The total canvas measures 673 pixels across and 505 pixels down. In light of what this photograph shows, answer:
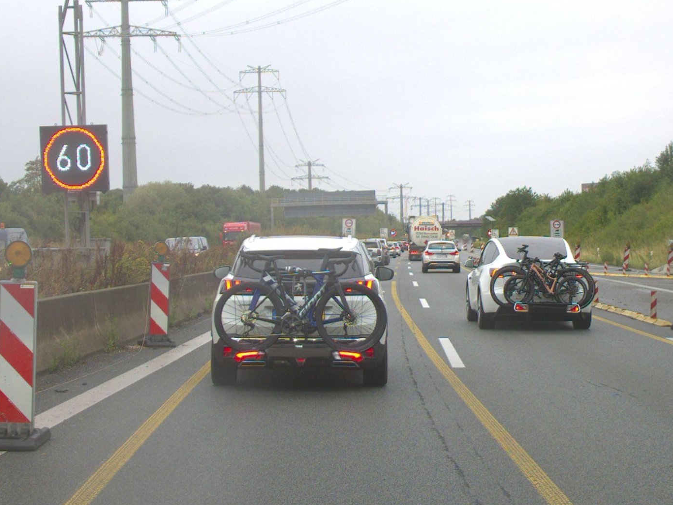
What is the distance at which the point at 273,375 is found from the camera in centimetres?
1559

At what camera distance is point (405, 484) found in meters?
10.4

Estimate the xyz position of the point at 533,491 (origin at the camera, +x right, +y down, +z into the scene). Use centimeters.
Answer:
(120, 144, 1011)

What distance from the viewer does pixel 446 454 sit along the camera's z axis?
1199cm

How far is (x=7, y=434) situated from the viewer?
1197cm

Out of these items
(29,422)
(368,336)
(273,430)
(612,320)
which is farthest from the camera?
(612,320)

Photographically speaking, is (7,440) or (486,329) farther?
(486,329)

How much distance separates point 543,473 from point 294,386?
500 cm

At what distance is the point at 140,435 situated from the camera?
1281 centimetres

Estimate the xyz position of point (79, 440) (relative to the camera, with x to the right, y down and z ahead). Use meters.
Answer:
(-1.92, 1.40, 12.41)

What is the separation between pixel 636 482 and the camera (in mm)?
10450

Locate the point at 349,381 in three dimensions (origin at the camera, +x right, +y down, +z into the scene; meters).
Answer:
(0.12, 1.20, 15.57)

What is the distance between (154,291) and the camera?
26.3 metres

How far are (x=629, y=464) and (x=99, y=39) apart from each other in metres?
18.2

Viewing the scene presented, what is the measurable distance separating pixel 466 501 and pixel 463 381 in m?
8.24

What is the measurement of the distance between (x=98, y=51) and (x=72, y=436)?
53.0ft

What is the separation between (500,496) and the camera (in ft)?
32.4

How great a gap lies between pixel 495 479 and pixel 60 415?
16.1 feet

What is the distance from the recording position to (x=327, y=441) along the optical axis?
12.6 m

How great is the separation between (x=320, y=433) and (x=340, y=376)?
8.71ft

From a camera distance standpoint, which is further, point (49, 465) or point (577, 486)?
point (49, 465)

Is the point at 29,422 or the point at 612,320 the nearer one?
the point at 29,422

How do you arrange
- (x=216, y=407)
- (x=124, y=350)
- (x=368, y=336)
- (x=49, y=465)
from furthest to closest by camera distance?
(x=124, y=350) → (x=368, y=336) → (x=216, y=407) → (x=49, y=465)
